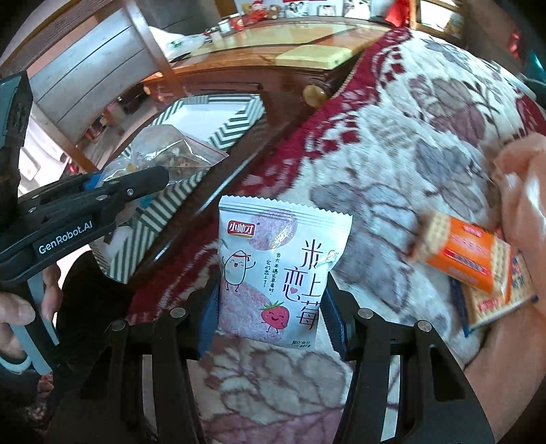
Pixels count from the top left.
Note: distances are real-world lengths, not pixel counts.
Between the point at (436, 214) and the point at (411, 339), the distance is 15.9 centimetres.
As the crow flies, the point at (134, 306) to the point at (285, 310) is 22.5 centimetres.
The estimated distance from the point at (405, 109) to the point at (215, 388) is 48.9 centimetres.
